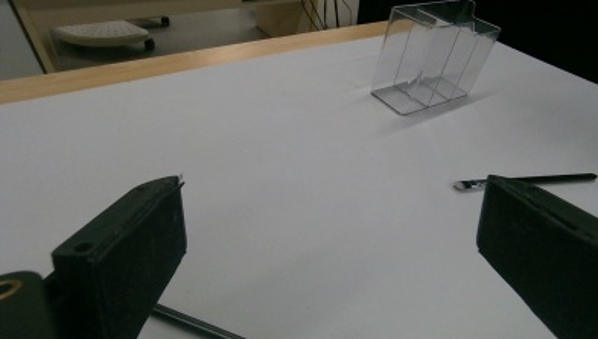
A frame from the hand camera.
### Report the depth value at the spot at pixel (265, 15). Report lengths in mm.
Estimated at 1957 millimetres.

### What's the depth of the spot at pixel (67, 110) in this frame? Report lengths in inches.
That's 12.8 inches.

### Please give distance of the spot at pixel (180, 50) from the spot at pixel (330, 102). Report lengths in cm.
Straight line: 161.7 centimetres.

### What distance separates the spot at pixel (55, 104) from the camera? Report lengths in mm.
Depth: 329 millimetres.

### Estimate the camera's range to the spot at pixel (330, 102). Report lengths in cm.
Looks like 38.3 centimetres.

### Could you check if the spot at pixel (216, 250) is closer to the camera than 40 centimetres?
Yes.

